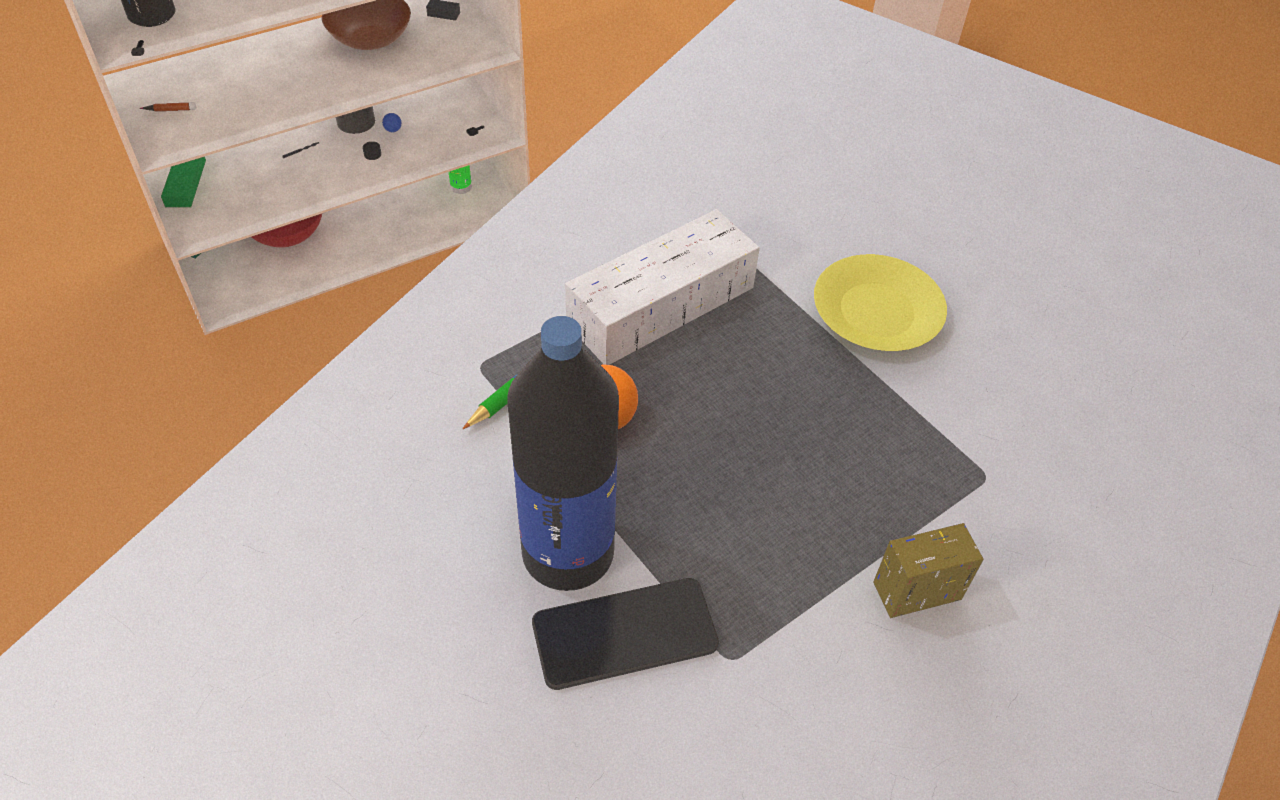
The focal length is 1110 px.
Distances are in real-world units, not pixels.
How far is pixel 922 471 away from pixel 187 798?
73.6 centimetres

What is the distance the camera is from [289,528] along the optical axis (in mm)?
1060

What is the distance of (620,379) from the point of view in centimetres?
110.9

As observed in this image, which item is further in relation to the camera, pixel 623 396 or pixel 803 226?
pixel 803 226

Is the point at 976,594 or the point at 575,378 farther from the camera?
the point at 976,594

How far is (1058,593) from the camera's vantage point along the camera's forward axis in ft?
3.429

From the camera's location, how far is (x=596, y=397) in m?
0.846

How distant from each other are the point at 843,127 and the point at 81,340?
1.592m

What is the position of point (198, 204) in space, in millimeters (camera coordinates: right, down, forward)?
(-862, -382, 2166)

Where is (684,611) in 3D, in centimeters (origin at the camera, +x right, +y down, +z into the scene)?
(4.1, 19.3, 101.0)

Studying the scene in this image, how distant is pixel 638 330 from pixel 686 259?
9.8cm

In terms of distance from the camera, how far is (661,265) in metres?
1.205

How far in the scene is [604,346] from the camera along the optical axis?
1.176 meters

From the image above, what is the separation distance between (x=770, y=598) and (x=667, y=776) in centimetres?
19.4

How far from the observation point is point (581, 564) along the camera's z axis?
0.995 m

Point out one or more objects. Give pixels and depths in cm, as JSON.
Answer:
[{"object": "bottle", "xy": [565, 459], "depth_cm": 86.5}, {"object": "box", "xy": [661, 285], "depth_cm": 118.7}]

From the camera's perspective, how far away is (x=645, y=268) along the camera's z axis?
1202 millimetres

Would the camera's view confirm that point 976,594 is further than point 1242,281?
No
